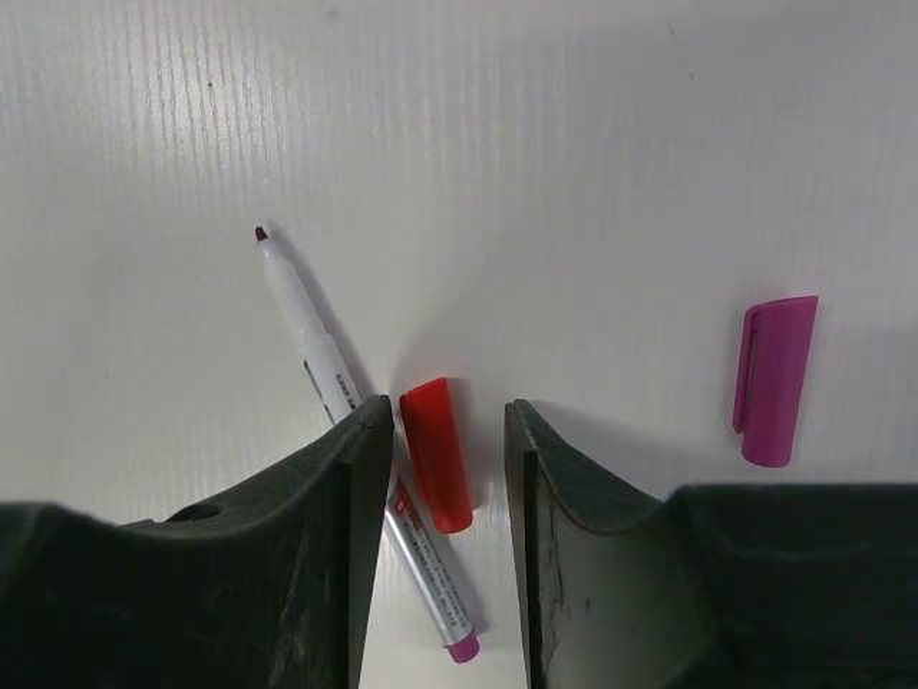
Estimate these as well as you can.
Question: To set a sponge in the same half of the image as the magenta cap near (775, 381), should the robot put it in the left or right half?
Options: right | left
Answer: right

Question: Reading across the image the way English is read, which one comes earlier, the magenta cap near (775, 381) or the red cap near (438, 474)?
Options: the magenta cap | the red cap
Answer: the red cap

